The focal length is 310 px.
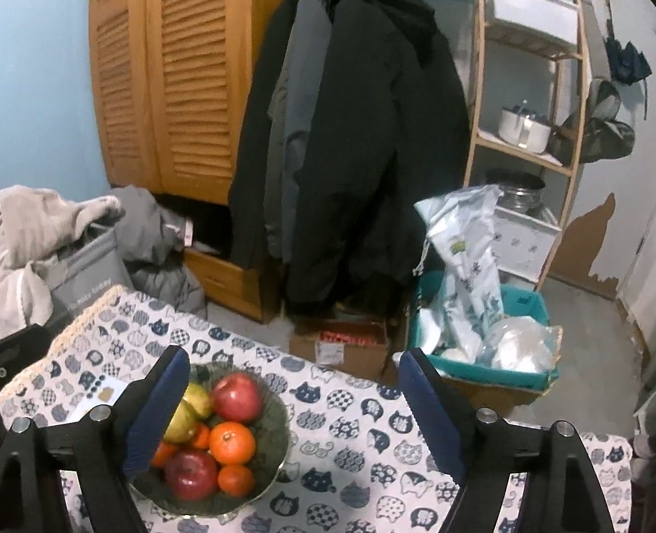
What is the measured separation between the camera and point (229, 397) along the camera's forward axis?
1.190ft

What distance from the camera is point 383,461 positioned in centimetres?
35.4

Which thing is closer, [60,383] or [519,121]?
[60,383]

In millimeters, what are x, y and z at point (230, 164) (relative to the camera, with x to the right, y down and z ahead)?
(-250, -269, 745)

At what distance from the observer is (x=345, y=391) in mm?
433

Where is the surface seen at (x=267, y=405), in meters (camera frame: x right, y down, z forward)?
(-0.084, 0.204, 0.413)

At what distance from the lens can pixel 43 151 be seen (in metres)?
0.69

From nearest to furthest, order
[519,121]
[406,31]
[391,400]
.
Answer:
1. [391,400]
2. [406,31]
3. [519,121]

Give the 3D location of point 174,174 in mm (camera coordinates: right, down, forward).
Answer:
(-470, -289, 840)

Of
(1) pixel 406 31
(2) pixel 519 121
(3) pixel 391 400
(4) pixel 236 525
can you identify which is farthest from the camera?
(2) pixel 519 121

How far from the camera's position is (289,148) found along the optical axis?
22.59 inches

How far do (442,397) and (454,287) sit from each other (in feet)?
1.78

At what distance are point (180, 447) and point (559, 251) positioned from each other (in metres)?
1.84

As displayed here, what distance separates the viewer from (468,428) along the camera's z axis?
0.229ft

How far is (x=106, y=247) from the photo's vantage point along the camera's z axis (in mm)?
556

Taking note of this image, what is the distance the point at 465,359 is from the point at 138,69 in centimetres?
116.1

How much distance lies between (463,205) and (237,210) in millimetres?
506

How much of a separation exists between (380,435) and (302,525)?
169 mm

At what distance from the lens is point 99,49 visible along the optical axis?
66.1 centimetres

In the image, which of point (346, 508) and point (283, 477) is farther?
point (283, 477)

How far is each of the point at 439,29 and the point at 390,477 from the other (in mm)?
1158

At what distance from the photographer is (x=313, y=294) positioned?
688mm

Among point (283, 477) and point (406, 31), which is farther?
point (406, 31)
